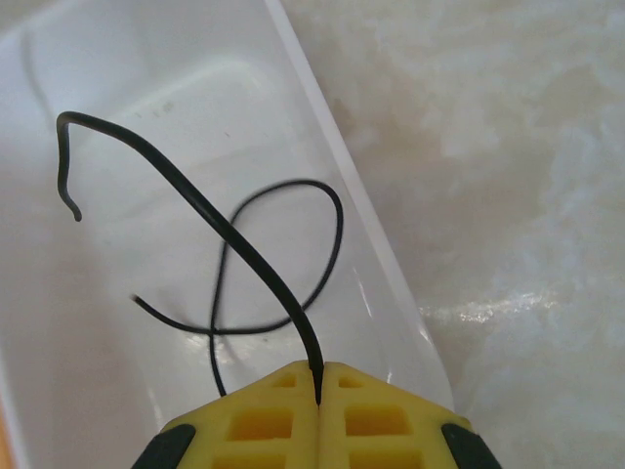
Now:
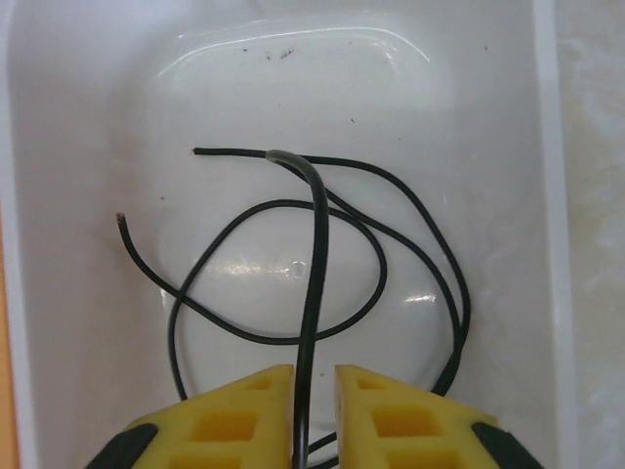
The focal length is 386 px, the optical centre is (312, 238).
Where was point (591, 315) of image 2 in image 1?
[465, 214]
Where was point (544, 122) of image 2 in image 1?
[299, 70]
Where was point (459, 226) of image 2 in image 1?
[326, 180]
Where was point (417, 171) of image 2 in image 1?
[285, 153]
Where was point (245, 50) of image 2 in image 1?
[140, 116]
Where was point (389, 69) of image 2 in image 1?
[241, 91]
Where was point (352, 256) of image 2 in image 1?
[258, 236]
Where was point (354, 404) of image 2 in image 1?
on the gripper
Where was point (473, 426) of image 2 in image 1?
on the gripper
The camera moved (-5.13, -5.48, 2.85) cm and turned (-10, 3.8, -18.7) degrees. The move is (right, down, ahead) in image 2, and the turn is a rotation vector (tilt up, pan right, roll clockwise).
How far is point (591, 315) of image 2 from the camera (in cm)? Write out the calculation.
In image 1: (465, 214)
Lens distortion: small
With the camera's turn undone = (465, 214) rotated by (10, -3.8, 18.7) degrees = (449, 194)
Parallax in x = 449 - 591 = -142 px
Pixels from centre = 449 - 312 = 137 px
Depth = (focal length * move right - pixels from centre * move ahead) / parallax = (386 * (-5.13) - 137 * 2.85) / (-142) = (-1980.18 - 390.45) / (-142) = -2370.63 / (-142) = 16.7 cm
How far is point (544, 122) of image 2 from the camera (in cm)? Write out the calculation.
In image 1: (299, 70)
Lens distortion: small
With the camera's turn undone = (299, 70) rotated by (10, -3.8, 18.7) degrees = (343, -15)
Parallax in x = 343 - 544 = -201 px
Pixels from centre = 343 - 312 = 31 px
Depth = (focal length * move right - pixels from centre * move ahead) / parallax = (386 * (-5.13) - 31 * 2.85) / (-201) = (-1980.18 - 88.35) / (-201) = -2068.53 / (-201) = 10.3 cm
